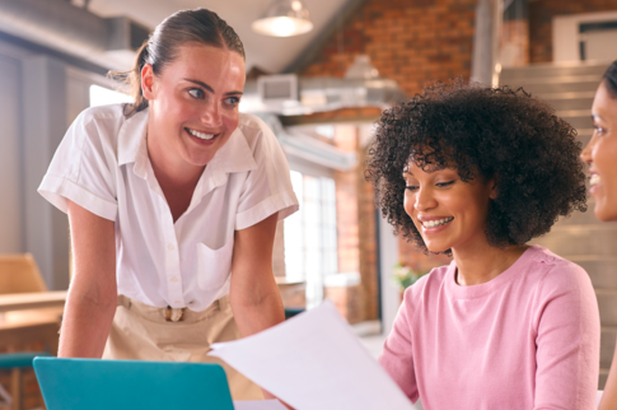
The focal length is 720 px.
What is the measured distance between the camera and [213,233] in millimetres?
1581

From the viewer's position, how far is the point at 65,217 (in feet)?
18.1

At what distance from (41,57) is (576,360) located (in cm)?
514

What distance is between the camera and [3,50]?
17.1 feet

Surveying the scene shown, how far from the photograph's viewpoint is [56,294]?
14.4ft

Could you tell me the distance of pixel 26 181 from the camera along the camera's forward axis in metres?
5.40

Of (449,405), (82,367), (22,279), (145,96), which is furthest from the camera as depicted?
(22,279)

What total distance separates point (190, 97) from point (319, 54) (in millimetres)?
7979

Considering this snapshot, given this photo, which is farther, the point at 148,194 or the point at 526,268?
the point at 148,194

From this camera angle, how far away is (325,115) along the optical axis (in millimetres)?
8610

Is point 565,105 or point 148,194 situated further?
point 565,105

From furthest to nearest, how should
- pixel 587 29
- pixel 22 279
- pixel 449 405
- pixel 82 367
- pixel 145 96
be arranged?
1. pixel 587 29
2. pixel 22 279
3. pixel 145 96
4. pixel 449 405
5. pixel 82 367

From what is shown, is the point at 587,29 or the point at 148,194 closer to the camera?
the point at 148,194

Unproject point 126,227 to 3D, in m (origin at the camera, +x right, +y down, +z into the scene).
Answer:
(-0.38, 0.05, 1.56)

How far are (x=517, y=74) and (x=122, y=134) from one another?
5115 mm

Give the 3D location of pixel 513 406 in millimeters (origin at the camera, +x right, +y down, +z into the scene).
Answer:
(336, 331, 1153)

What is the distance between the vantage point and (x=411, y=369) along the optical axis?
1342 mm

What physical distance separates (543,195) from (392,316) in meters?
8.56

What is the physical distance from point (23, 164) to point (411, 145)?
4610 mm

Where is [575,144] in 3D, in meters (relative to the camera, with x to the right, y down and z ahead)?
(0.53, -0.12, 1.42)

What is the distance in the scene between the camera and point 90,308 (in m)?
1.36

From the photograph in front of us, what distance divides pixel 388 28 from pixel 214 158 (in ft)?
25.5

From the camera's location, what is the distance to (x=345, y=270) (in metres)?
10.8
